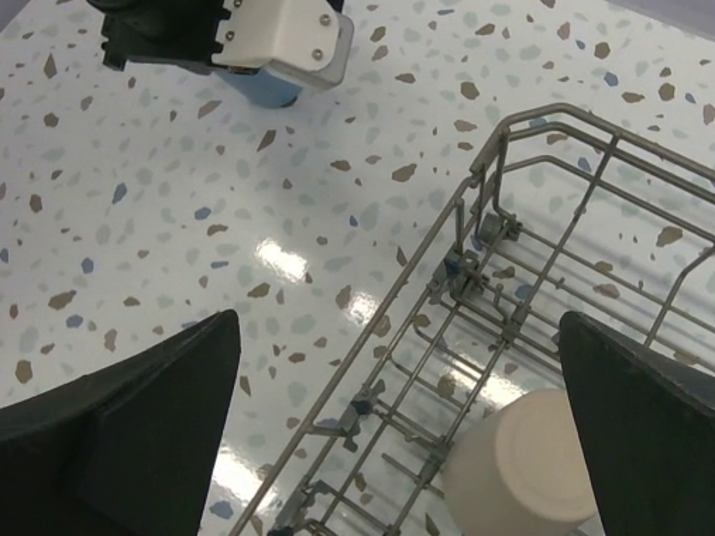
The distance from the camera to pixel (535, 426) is 25.8 centimetres.
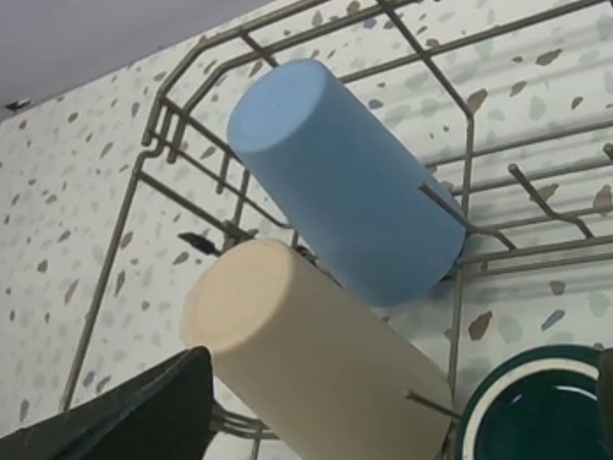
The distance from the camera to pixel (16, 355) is 72.2 centimetres.
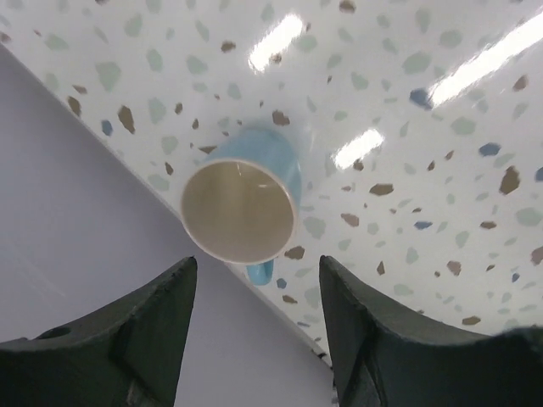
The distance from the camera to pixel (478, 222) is 30.7 centimetres.
